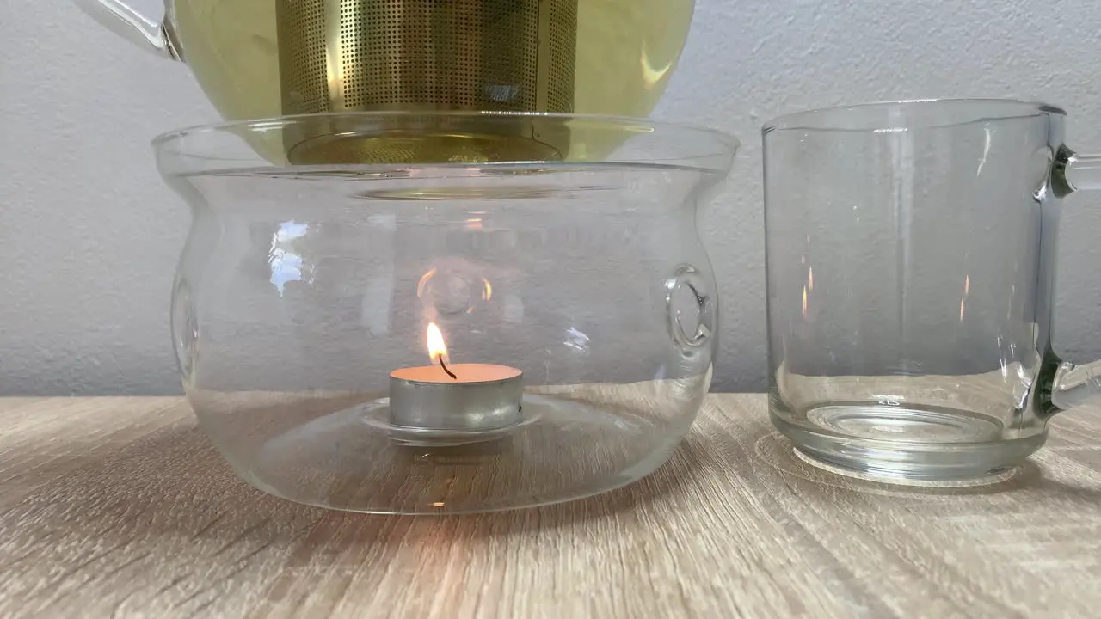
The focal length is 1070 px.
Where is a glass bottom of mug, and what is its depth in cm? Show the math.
Pixel: (908, 444)
Edges: (771, 422), (1034, 450)
Span in the image = sqrt((1034 - 771)^2 + (450 - 422)^2) = 264 px
Actual span: about 7.1 cm
Depth = focal length * actual span / span in the image = 1070 * 7.1 / 264 = 28.8 cm
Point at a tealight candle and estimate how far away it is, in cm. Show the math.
Pixel: (454, 394)
Edges: (390, 391), (521, 396)
Span in the image = sqrt((521 - 390)^2 + (396 - 391)^2) = 131 px
Actual span: about 3.7 cm
Depth = focal length * actual span / span in the image = 1070 * 3.7 / 131 = 30.2 cm
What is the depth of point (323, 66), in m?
0.271
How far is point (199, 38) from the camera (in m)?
0.301
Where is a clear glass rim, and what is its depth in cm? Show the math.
Pixel: (609, 124)
Edges: (156, 137), (736, 141)
Span in the image = sqrt((736 - 156)^2 + (141 - 137)^2) = 580 px
Actual span: about 14.4 cm
Depth = focal length * actual span / span in the image = 1070 * 14.4 / 580 = 26.6 cm
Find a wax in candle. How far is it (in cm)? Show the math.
Pixel: (458, 371)
Edges: (390, 375), (521, 372)
Span in the image = sqrt((521 - 390)^2 + (375 - 372)^2) = 131 px
Actual span: about 3.9 cm
Depth = focal length * actual span / span in the image = 1070 * 3.9 / 131 = 31.9 cm
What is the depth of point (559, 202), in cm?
29.1
